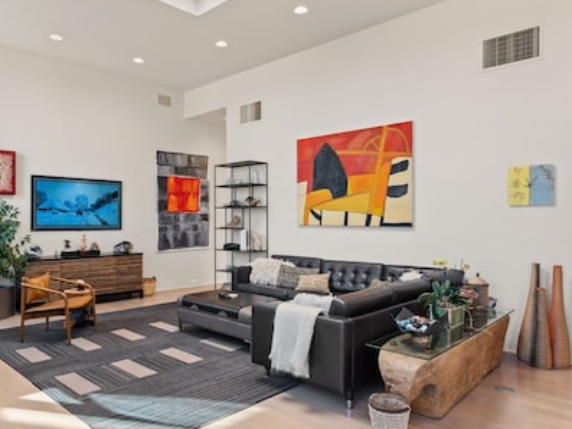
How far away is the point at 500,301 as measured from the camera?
471cm

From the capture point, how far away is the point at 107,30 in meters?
5.53

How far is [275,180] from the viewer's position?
6.81 meters

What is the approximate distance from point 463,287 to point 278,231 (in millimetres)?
2979

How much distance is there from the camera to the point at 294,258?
20.5ft

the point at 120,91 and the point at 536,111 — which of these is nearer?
the point at 536,111

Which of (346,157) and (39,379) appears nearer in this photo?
(39,379)

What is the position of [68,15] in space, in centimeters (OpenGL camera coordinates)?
(-267, 244, -504)

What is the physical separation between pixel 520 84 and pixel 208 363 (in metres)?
4.19

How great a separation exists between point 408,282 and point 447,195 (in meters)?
1.47

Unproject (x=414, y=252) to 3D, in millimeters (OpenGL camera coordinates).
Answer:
(1502, -458, -5302)

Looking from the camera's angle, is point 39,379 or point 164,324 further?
point 164,324

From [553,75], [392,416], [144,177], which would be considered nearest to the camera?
[392,416]

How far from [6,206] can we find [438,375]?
5840mm

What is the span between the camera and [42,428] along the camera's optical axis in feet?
9.15

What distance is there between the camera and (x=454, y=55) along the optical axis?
16.5 feet

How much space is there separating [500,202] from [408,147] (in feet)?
3.93

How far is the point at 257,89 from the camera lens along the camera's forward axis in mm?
7085

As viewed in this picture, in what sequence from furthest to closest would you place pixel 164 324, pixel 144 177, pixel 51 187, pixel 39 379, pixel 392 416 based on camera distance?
pixel 144 177 > pixel 51 187 > pixel 164 324 > pixel 39 379 > pixel 392 416

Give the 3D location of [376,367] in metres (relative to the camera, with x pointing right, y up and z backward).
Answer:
(0.71, -1.23, -3.52)

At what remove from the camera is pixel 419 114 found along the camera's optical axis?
5300mm

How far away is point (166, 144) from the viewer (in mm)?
8174

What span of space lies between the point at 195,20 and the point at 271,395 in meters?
4.43
